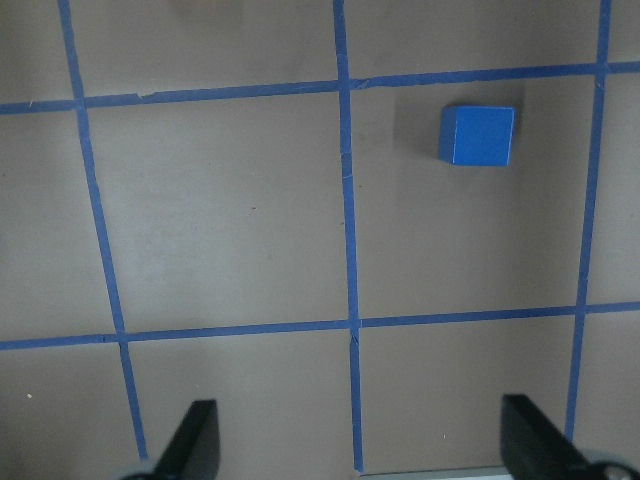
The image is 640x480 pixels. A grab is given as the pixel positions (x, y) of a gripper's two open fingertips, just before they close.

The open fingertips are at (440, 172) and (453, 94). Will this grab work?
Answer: Yes

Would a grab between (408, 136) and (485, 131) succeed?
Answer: No

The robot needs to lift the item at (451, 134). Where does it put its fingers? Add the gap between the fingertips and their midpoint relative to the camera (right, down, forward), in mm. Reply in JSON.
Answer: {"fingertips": [[465, 183], [474, 85]], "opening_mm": 87, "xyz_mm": [131, -92, 421]}

